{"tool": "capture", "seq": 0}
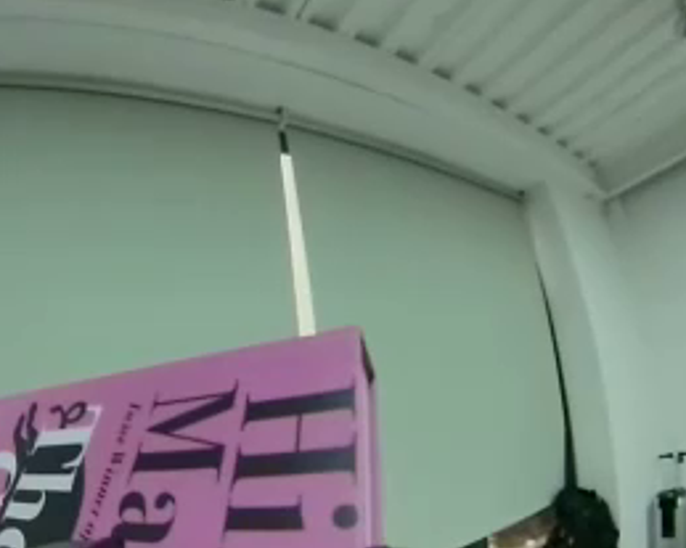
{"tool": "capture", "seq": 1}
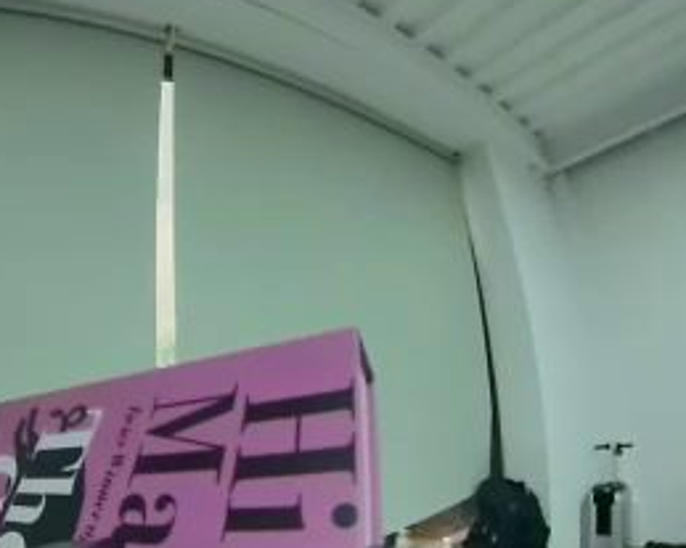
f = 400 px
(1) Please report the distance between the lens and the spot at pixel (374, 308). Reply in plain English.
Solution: Maybe 1.6 m.
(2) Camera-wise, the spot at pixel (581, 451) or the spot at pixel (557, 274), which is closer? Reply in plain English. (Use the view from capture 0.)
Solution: The nearer one is the spot at pixel (581, 451).
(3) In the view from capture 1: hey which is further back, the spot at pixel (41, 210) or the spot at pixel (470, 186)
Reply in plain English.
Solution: That would be the spot at pixel (470, 186).
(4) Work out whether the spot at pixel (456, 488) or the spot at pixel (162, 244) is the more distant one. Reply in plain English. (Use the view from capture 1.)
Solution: The farther one is the spot at pixel (456, 488).
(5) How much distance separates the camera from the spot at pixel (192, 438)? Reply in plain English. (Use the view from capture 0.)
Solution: Approximately 0.1 m.
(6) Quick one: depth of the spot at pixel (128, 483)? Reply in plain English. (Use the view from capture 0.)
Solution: The camera is 0.1 m from the spot at pixel (128, 483).
